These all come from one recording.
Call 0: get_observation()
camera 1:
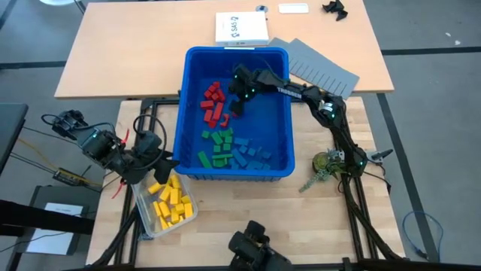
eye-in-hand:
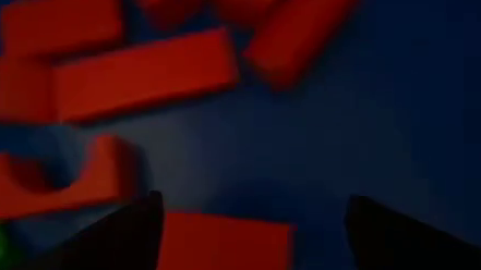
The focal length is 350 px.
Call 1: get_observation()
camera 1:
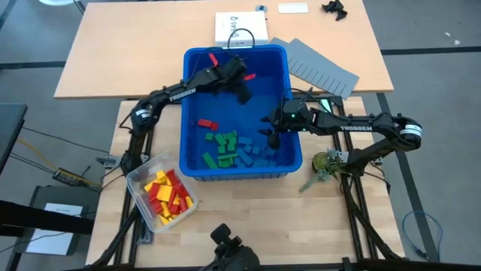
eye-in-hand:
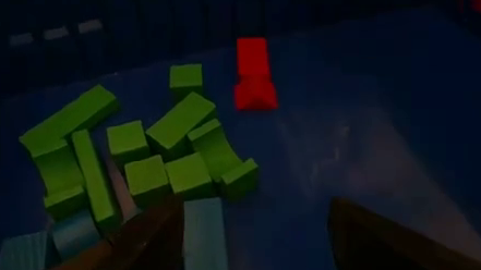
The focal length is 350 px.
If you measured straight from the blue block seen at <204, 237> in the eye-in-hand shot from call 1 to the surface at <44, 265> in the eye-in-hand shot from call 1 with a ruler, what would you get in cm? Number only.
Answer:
10.8
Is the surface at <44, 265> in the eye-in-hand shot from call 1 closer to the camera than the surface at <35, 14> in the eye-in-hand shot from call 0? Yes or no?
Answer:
no
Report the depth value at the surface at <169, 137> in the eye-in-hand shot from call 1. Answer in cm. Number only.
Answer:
28.7
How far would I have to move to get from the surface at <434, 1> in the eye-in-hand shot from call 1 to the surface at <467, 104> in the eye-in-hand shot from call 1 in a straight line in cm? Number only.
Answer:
16.3
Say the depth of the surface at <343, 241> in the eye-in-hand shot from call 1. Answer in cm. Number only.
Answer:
9.5
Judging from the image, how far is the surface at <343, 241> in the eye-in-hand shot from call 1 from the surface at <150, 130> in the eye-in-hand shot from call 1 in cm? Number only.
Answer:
22.5
